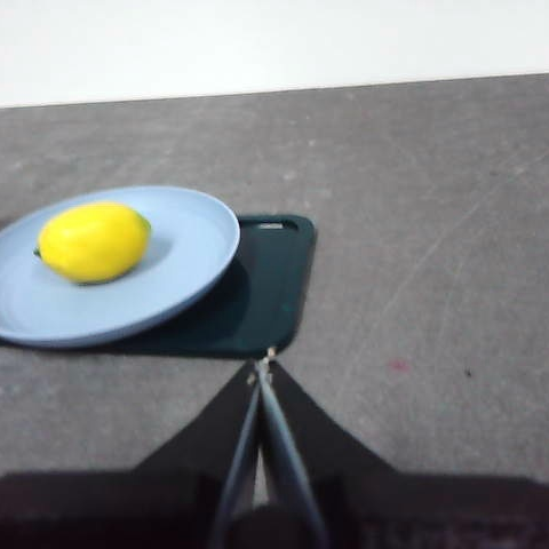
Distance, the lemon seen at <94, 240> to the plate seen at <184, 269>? 6.7cm
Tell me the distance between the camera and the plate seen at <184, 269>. 38.0cm
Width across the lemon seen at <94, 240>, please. 7.2cm
